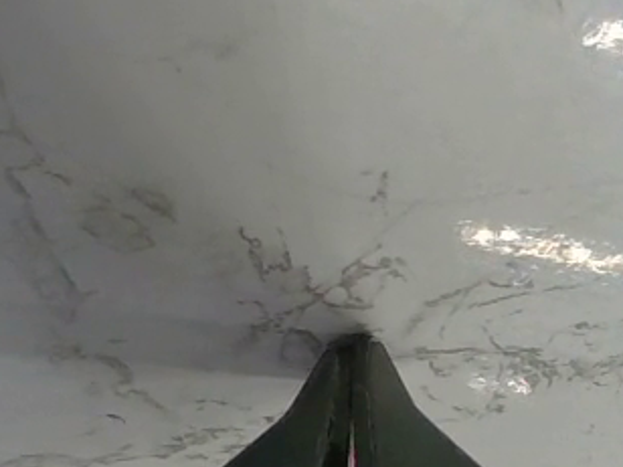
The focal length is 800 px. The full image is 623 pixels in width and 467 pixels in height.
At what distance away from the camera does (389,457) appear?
0.089 metres

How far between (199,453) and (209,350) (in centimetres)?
3.2

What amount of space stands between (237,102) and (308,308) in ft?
0.144

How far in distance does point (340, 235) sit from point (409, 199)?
12 mm

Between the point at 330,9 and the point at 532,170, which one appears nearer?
the point at 330,9

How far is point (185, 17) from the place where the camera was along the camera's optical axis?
0.098 meters

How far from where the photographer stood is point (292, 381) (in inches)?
5.93

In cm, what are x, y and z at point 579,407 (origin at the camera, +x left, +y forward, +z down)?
(-6.2, 17.8, 4.0)

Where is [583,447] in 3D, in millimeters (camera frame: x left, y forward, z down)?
(-68, 192, 53)

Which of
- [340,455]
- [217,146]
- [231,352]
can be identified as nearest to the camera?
[340,455]

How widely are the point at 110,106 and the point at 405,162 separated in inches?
1.71

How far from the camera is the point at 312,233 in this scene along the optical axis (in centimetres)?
12.6

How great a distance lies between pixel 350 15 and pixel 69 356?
0.243ft

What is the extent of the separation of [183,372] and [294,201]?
42mm

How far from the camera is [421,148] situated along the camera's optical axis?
0.119 m

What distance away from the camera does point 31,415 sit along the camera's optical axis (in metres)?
0.143

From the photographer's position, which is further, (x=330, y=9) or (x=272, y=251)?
(x=272, y=251)

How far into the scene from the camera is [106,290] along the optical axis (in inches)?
4.96

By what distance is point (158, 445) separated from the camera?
156 mm

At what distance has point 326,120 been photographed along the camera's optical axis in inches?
4.42

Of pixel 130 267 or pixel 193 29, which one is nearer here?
pixel 193 29

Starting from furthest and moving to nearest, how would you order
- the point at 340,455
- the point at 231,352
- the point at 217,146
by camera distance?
1. the point at 231,352
2. the point at 217,146
3. the point at 340,455

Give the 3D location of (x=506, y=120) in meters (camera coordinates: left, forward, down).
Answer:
(-0.029, 0.118, -0.017)
